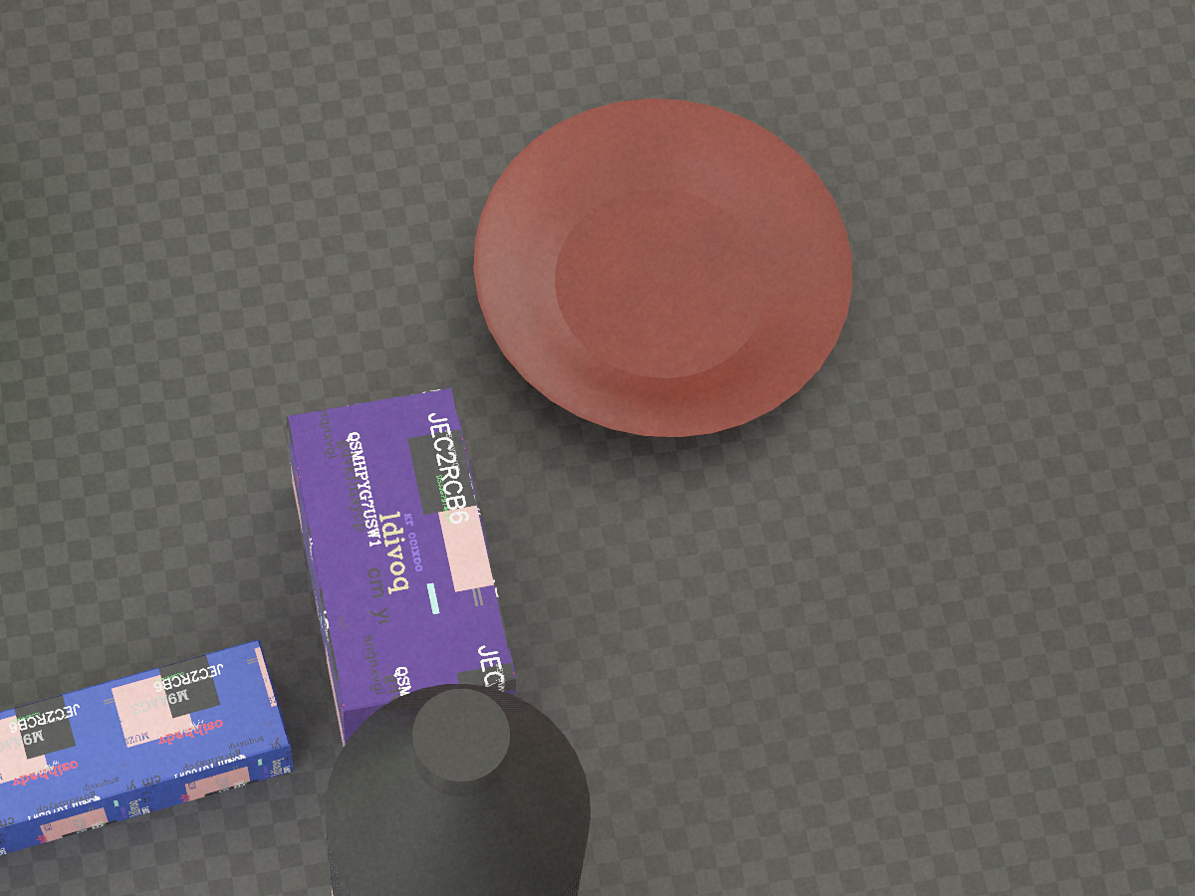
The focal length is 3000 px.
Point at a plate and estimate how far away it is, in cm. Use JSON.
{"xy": [662, 268], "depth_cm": 133.4}
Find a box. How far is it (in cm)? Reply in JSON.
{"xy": [396, 552], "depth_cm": 120.0}
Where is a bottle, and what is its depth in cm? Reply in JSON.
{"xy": [457, 799], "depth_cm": 93.1}
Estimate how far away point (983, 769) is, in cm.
125.2
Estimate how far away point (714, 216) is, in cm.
134.6
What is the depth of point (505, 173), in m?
1.328
